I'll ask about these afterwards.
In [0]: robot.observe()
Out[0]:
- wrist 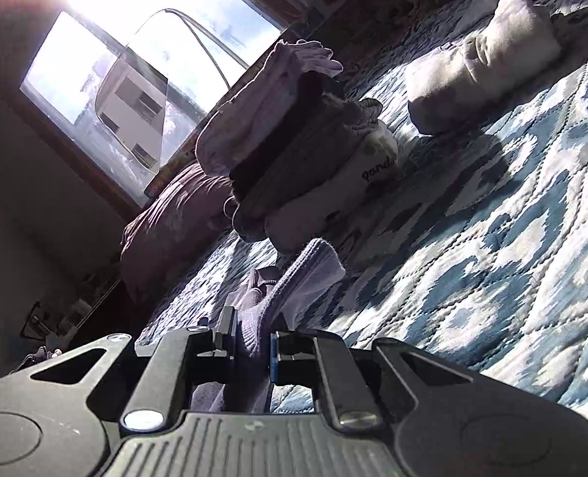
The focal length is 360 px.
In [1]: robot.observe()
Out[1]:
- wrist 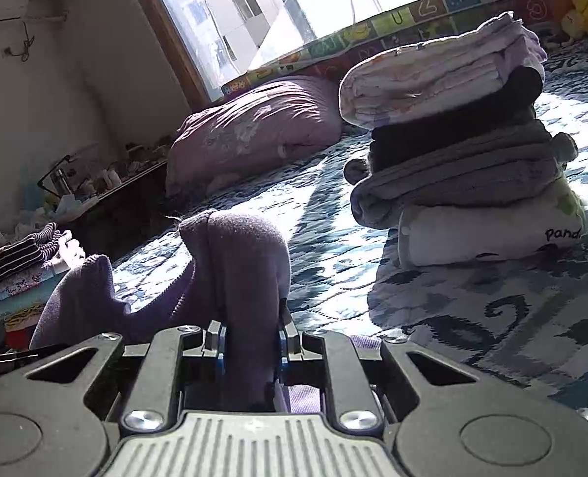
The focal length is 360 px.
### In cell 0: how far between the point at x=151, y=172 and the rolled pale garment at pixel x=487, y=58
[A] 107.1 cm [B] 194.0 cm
B

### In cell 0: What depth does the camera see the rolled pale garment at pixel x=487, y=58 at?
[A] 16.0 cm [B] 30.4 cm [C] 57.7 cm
B

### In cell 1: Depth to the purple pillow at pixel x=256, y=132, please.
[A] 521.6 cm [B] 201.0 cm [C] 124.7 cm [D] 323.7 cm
C

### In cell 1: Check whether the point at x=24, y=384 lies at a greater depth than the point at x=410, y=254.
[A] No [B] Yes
A

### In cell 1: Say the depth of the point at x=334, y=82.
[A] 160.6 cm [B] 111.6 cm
A

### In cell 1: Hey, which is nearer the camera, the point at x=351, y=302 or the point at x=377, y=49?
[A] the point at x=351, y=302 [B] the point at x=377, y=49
A

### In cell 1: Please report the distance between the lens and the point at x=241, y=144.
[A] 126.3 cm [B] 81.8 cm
A

